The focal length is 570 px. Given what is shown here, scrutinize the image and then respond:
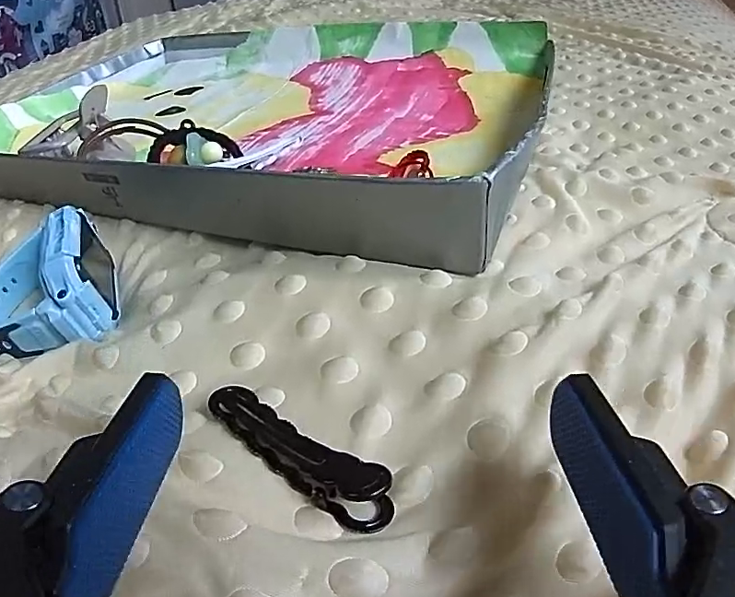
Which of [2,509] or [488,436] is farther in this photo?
[488,436]

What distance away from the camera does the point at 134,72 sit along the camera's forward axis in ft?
1.43

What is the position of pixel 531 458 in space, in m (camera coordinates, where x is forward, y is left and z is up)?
(0.128, -0.039, -0.039)

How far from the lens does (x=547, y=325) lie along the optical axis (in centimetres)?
16.1

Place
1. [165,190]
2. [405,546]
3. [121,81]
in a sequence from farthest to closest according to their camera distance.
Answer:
1. [121,81]
2. [165,190]
3. [405,546]

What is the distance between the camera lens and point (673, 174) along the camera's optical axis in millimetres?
228

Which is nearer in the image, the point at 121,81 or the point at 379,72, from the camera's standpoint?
the point at 379,72

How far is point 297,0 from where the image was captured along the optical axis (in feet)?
2.46

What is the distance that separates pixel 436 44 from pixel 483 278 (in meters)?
0.26

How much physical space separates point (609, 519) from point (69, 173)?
9.83 inches

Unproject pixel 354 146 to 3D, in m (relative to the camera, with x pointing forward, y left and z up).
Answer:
(0.286, 0.007, 0.078)

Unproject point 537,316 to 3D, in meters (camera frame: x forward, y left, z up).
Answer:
(0.166, -0.051, -0.006)

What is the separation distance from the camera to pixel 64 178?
235 mm

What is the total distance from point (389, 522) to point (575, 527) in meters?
0.04

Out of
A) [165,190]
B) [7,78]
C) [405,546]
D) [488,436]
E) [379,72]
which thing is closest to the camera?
[405,546]

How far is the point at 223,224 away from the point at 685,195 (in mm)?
197

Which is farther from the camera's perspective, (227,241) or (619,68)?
(619,68)

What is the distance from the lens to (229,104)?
1.203ft

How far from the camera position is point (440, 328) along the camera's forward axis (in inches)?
6.58

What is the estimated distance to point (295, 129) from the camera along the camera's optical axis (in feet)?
1.04

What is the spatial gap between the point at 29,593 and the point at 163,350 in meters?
0.12

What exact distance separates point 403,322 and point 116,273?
11.9 cm

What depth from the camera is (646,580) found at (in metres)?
0.07
